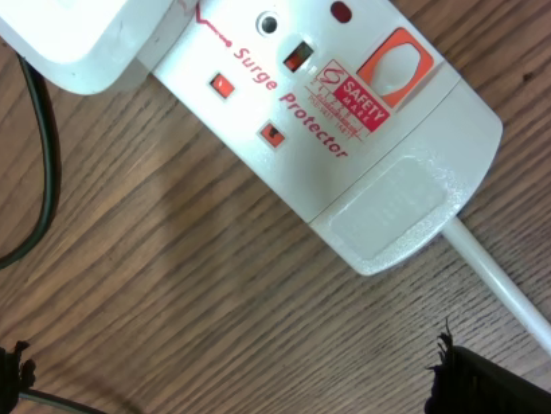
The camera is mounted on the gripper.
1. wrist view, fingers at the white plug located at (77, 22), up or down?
Up in the wrist-cam view.
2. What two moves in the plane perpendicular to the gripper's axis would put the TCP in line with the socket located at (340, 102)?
Aligning the claw with the socket located at (340, 102) in the gripper's own frame takes 33 mm right and 45 mm up.
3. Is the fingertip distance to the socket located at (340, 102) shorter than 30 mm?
No
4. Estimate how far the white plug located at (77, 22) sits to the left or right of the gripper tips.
For the white plug located at (77, 22): 37 mm left.
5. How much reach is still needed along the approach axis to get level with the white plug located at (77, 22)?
Roughly 42 mm ahead of the tips.
